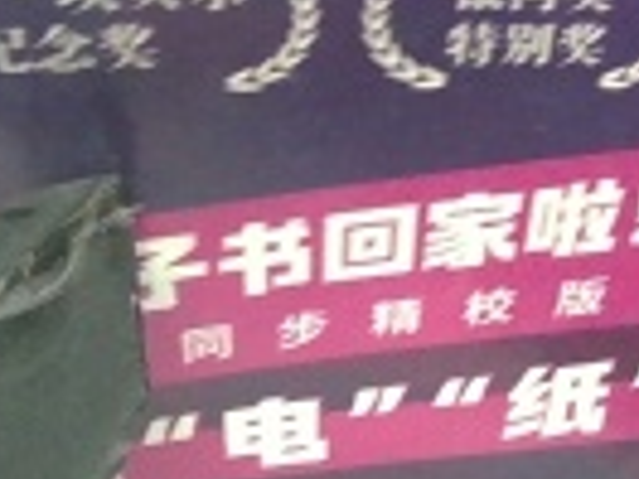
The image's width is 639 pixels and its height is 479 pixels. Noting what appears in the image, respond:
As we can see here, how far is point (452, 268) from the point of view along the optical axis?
0.125 metres

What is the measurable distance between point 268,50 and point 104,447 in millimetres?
42

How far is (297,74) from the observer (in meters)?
0.111

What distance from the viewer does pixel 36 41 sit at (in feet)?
0.359

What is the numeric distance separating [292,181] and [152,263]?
0.064ft

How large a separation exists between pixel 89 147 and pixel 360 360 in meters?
0.046

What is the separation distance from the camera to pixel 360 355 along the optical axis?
0.132 m

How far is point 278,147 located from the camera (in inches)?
4.56

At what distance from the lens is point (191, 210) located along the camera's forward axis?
0.121 m

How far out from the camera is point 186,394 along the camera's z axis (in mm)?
134

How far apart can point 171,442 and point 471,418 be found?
0.038 metres

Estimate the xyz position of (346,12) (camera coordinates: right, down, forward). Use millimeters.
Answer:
(3, -23, 106)

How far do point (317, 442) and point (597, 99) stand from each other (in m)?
0.059

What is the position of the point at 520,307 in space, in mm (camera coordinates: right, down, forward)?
(25, 8, 128)

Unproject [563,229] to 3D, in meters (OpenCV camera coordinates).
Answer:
(0.029, -0.001, 0.121)

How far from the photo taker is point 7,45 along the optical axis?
0.110 m

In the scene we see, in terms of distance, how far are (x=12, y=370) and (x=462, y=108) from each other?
5.4 cm

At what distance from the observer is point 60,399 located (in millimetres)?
88
